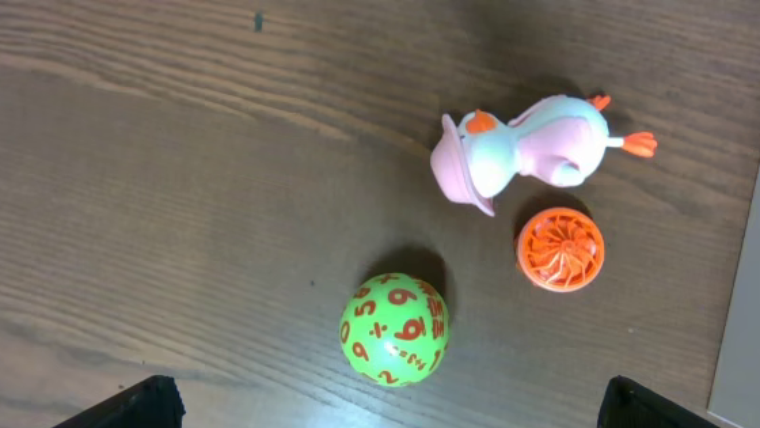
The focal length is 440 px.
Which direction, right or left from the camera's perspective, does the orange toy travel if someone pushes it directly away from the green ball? Right
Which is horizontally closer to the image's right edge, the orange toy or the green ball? The orange toy
